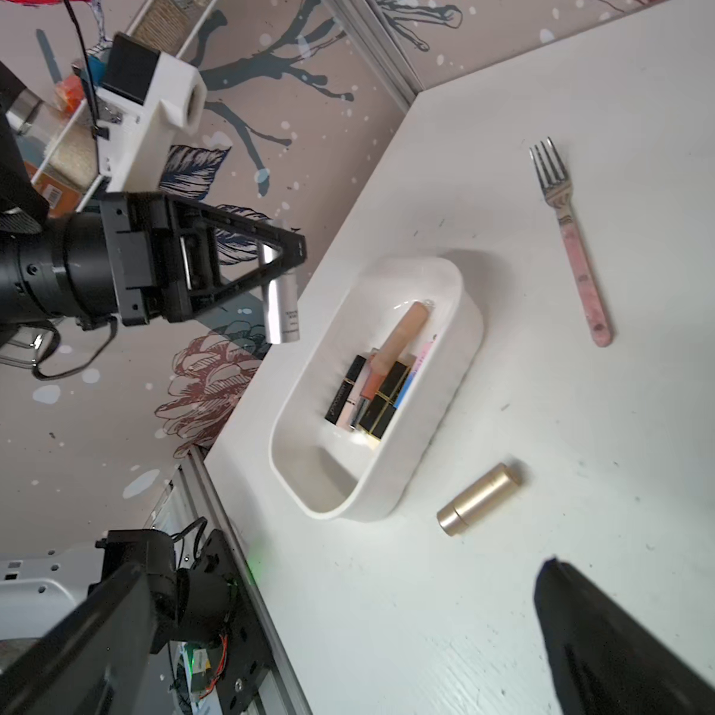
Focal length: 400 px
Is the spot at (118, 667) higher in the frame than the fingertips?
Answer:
No.
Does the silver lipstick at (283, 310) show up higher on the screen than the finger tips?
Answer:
Yes.
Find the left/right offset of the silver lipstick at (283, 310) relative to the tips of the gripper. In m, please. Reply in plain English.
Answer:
Probably 0.044 metres to the left.
